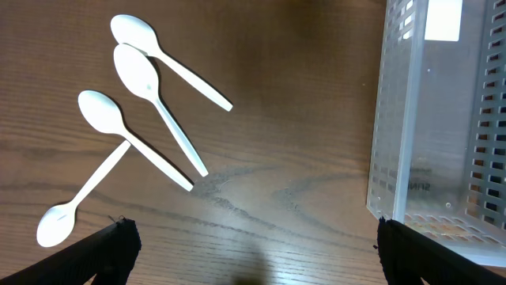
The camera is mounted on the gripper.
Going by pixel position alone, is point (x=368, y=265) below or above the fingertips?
below
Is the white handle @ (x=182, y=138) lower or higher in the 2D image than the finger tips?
higher
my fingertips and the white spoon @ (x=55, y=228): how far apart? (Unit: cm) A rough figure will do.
32
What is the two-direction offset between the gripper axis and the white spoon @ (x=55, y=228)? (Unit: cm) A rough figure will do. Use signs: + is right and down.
-23, 15
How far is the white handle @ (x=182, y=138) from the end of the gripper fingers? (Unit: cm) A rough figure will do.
21
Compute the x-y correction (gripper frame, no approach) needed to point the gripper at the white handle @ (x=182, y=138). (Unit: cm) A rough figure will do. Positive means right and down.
-8, 5
